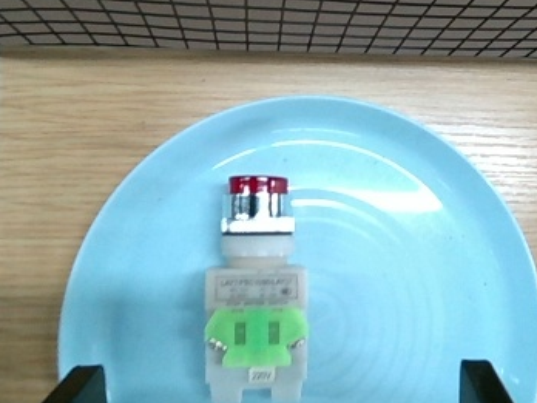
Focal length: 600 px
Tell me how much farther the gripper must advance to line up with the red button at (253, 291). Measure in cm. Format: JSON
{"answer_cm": 5.9}
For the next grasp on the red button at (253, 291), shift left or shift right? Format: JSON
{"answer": "left"}
